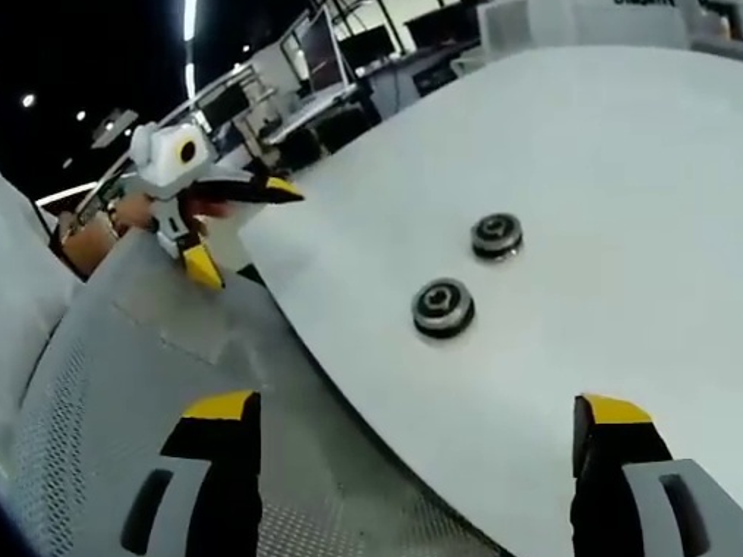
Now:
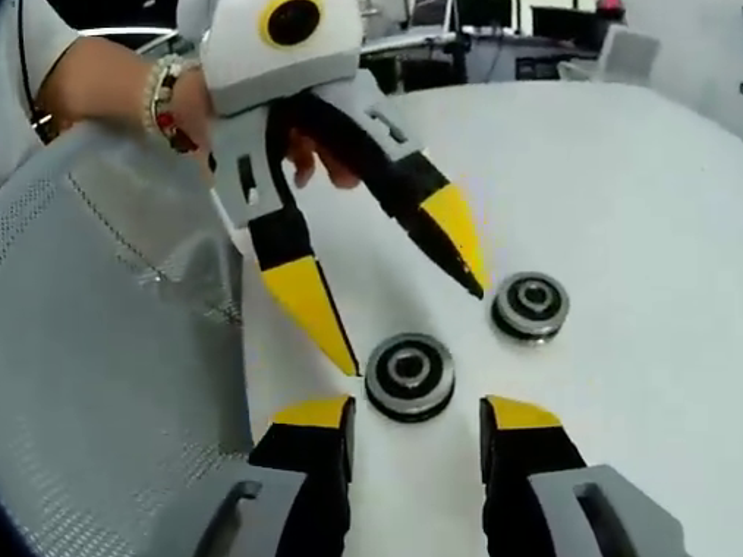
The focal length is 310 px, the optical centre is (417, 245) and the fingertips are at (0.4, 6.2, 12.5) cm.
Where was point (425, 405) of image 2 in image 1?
[458, 312]
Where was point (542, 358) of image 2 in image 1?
[519, 261]
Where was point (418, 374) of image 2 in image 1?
[445, 300]
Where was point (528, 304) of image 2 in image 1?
[491, 232]
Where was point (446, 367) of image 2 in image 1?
[460, 289]
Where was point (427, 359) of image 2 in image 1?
[447, 290]
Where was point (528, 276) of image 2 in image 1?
[485, 218]
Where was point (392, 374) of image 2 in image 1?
[429, 306]
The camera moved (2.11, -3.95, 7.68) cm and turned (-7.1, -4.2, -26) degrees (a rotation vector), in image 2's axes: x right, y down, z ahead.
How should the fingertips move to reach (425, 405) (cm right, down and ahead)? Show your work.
Match in image 1: (458, 312)
Lens distortion: too large to triangulate
Depth by eye ≈ 12.2 cm
Right of the camera ≈ 0.4 cm
Down from the camera ≈ 7.0 cm
From the fingertips = (right, down, depth) − fingertips = (0.4, 7.0, 12.2) − (0.4, 6.2, 12.5) = (0.0, 0.8, -0.3) cm
Would closing now pinch that exact spot? yes
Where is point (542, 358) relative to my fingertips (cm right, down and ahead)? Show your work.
Match in image 1: (519, 261)
Lens distortion: too large to triangulate
Depth by eye ≈ 15.1 cm
Right of the camera ≈ 6.8 cm
Down from the camera ≈ 6.1 cm
From the fingertips = (right, down, depth) − fingertips = (6.8, 6.1, 15.1) − (0.4, 6.2, 12.5) = (6.4, -0.1, 2.6) cm
Would closing now pinch that exact spot? no
